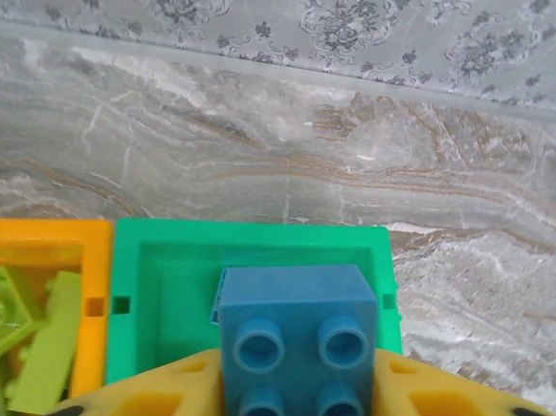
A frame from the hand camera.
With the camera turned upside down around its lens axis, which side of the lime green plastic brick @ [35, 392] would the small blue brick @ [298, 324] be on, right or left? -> Left.
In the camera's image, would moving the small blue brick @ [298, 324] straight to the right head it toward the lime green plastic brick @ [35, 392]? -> No.
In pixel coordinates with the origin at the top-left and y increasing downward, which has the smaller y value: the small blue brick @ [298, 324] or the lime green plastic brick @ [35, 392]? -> The small blue brick.
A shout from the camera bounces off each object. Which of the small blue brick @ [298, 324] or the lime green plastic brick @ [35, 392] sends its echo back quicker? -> The small blue brick.
